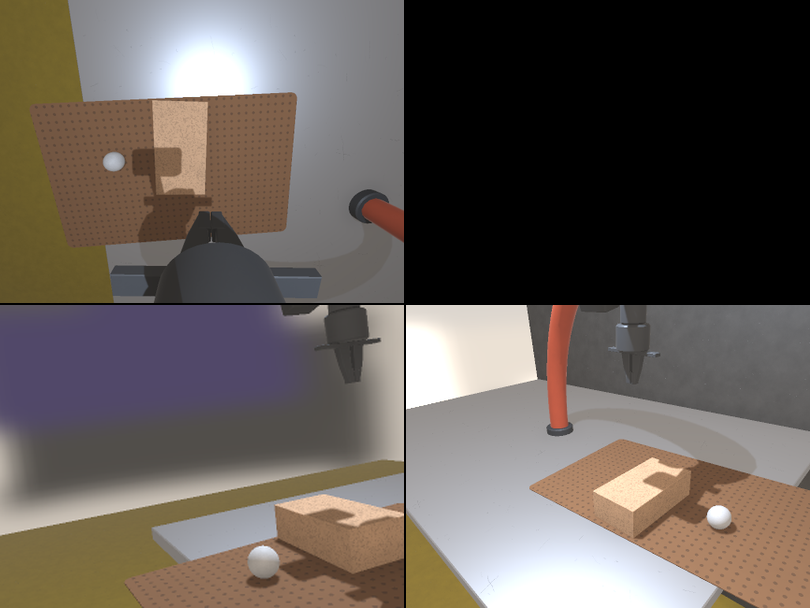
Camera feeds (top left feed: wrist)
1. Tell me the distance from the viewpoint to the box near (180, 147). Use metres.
I'd estimate 0.318 metres.
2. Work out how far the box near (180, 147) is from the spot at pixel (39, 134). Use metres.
Straight line: 0.316 metres.
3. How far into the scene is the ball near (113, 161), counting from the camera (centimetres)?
That's 33.7 centimetres.
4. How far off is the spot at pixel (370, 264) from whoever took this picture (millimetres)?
It's about 492 millimetres away.
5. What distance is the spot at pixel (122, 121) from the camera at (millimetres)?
The depth is 358 millimetres.
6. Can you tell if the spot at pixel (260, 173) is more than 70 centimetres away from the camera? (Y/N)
N
